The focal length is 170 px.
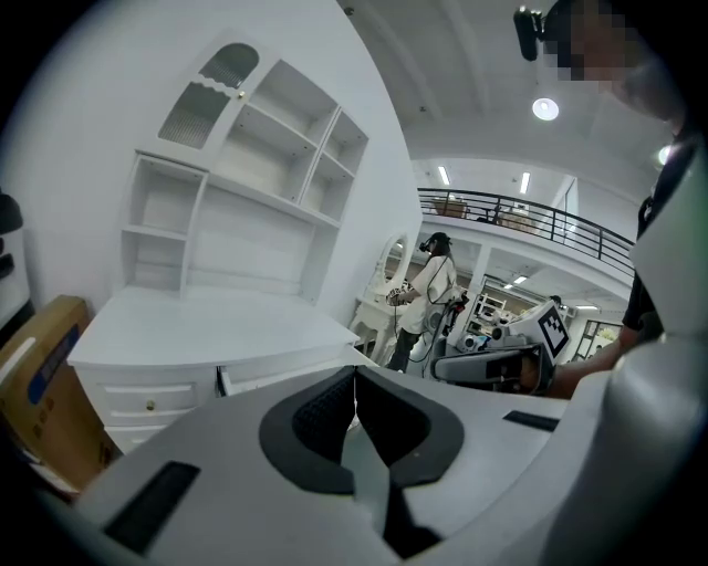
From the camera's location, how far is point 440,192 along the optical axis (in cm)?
401.0

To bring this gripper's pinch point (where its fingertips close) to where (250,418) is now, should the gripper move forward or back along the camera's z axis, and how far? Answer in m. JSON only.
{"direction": "back", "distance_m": 0.067}

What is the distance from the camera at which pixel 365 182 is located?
4.108ft

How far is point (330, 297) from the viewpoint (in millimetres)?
1406

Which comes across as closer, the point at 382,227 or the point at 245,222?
the point at 245,222

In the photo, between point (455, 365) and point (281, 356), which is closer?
point (455, 365)

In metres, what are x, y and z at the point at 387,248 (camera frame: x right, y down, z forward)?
(0.388, -0.400, 1.806)

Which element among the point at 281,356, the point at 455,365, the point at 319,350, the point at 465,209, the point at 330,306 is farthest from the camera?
the point at 465,209

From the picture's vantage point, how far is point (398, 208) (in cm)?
174.7

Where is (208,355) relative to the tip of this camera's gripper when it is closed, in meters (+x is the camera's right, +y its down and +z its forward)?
(-0.387, 0.135, 0.230)

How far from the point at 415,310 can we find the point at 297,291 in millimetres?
860

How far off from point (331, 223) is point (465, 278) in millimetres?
5197

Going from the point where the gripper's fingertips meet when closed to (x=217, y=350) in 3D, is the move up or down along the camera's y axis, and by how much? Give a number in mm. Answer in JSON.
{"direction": "down", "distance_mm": 133}

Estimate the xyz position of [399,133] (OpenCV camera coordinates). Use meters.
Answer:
(0.492, -1.580, 1.358)

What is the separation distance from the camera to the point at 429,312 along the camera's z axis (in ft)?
3.692

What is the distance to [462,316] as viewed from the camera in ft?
10.361

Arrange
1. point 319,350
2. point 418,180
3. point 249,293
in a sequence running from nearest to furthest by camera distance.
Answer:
point 319,350
point 249,293
point 418,180

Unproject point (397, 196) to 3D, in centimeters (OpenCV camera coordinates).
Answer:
(48.8, -95.7, 165.9)

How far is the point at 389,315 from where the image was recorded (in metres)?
1.486

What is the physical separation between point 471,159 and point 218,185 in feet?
19.618

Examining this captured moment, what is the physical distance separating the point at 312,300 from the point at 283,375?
0.546 metres

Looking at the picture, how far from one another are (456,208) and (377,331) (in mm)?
4064

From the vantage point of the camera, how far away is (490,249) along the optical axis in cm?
301.2

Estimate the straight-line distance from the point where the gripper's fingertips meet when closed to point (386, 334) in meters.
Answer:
1.514

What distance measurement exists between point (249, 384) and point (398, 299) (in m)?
1.090

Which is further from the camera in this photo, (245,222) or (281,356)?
(245,222)

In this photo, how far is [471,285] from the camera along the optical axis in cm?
320.2
